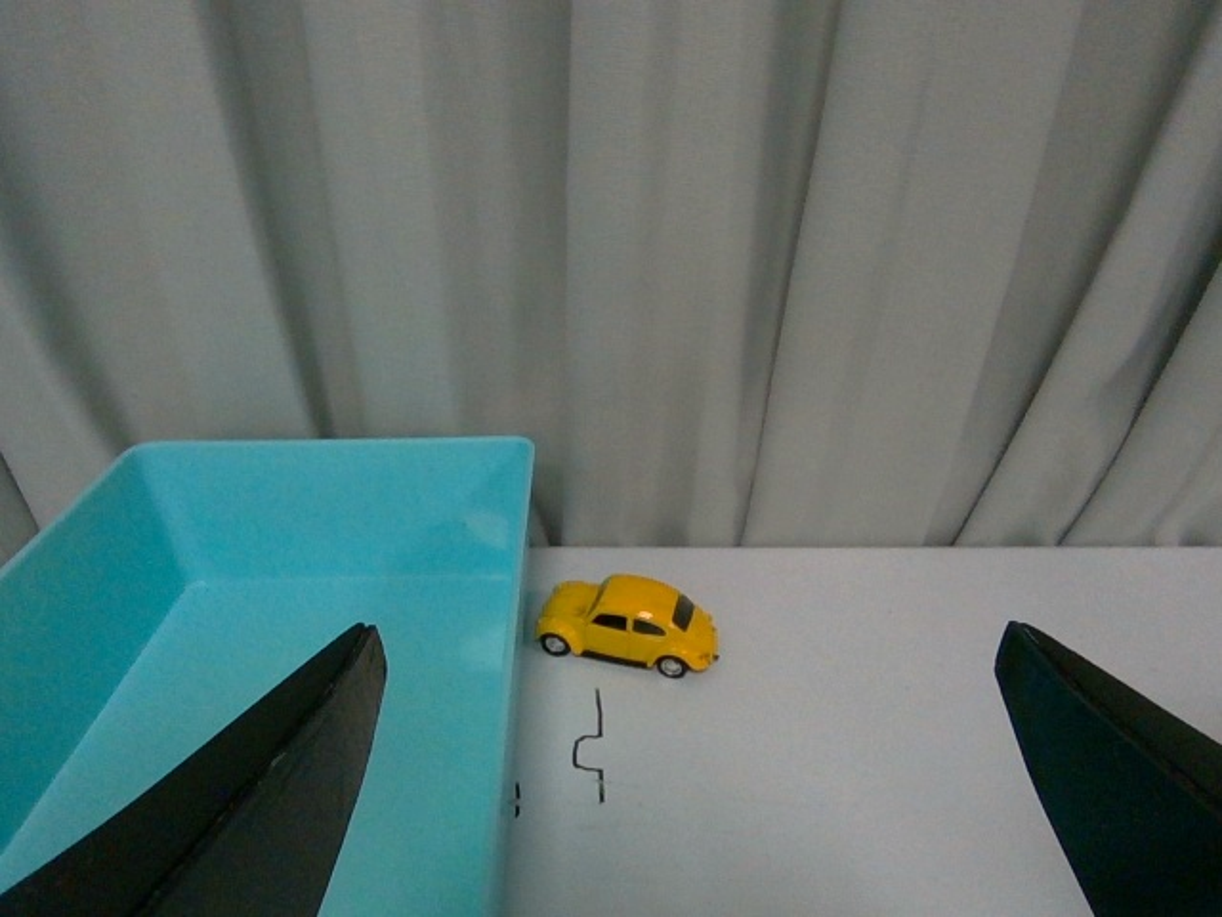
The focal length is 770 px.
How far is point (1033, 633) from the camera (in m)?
0.095
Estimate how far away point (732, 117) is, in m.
0.373
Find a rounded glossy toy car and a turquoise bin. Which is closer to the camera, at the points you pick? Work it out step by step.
Rounded glossy toy car: at (631, 619), depth ~ 42.4 cm
Turquoise bin: at (205, 568), depth ~ 49.1 cm
Depths: 42.4 < 49.1
Answer: rounded glossy toy car
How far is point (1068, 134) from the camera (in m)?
0.390
